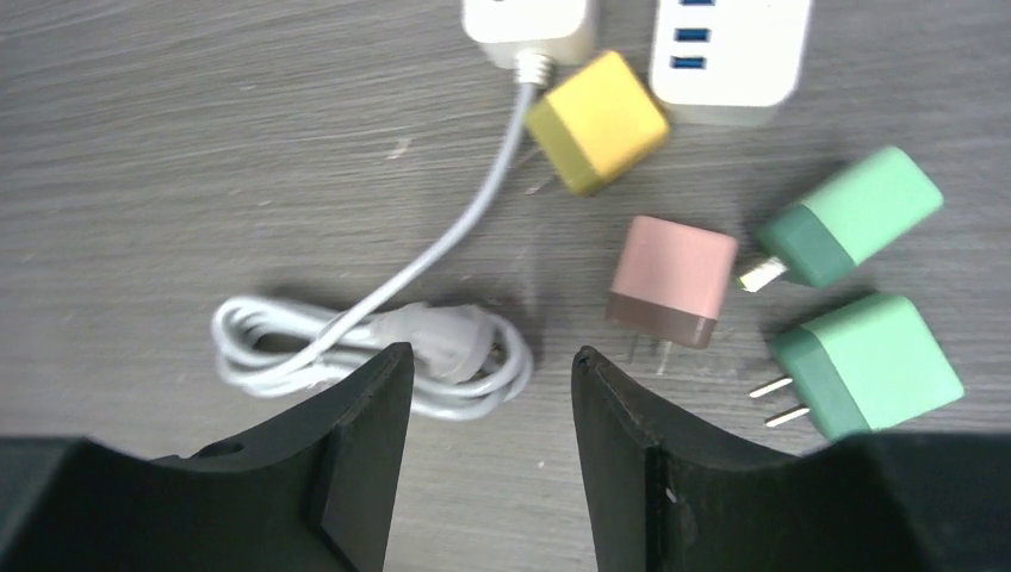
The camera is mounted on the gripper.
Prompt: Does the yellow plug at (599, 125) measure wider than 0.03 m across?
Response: yes

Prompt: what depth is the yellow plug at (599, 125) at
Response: The yellow plug at (599, 125) sits about 197 mm away.

